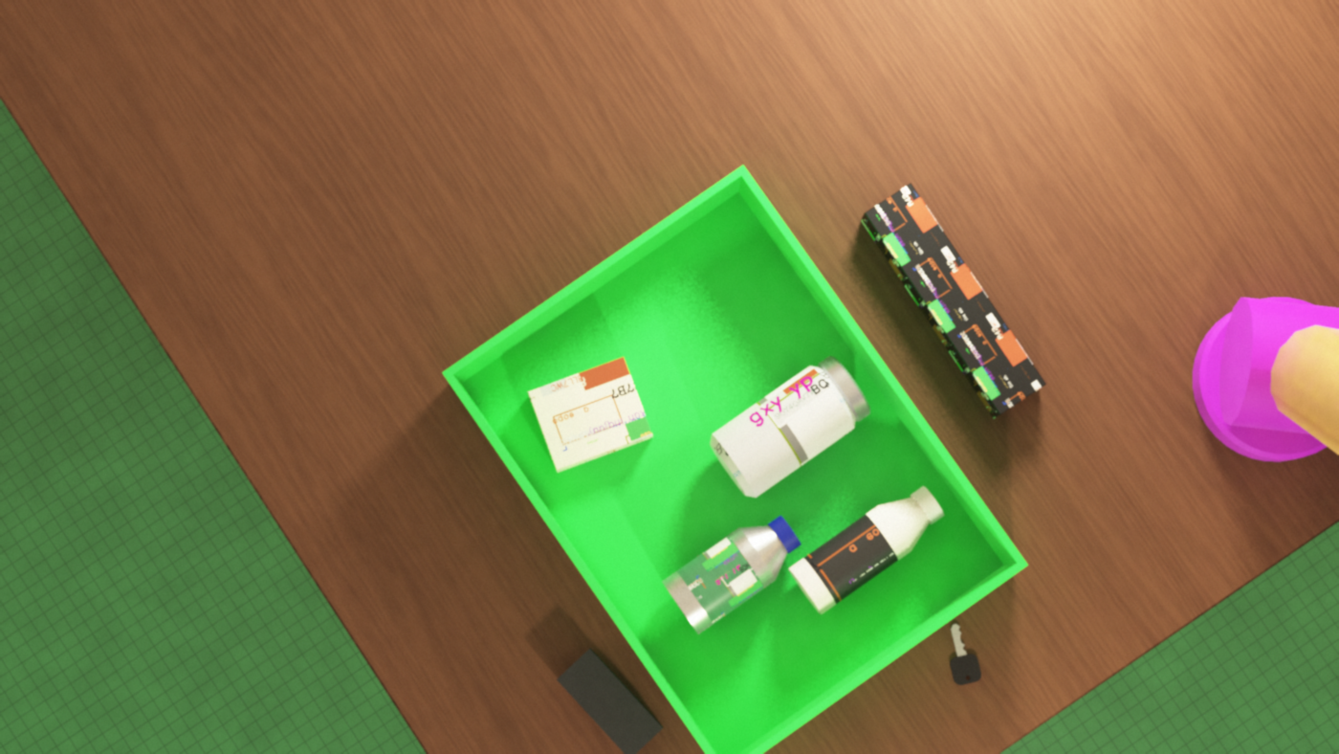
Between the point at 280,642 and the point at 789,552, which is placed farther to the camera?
the point at 280,642

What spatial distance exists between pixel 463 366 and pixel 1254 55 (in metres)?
0.730

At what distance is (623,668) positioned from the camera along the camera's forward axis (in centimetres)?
190.6

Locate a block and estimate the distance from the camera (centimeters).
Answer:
(609,703), 187.9 centimeters

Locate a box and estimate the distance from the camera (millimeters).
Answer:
[590,414], 1898 millimeters

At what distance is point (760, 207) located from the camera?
1886 millimetres

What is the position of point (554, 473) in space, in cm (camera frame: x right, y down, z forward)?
(-9.7, 8.1, 192.0)

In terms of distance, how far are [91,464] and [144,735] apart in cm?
34.1

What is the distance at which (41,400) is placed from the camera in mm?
2839

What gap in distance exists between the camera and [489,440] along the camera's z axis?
6.071 ft

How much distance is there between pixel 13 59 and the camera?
77.13 inches

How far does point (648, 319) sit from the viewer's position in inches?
76.12

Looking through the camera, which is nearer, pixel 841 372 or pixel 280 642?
pixel 841 372

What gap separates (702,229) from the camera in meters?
1.942

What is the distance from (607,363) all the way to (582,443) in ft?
0.231

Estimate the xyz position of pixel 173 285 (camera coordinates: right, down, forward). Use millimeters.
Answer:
(-422, -78, 1939)

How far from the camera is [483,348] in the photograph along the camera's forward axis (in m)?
1.858

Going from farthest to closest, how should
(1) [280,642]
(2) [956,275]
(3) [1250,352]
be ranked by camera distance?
(1) [280,642] → (2) [956,275] → (3) [1250,352]

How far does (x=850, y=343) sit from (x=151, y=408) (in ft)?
4.018
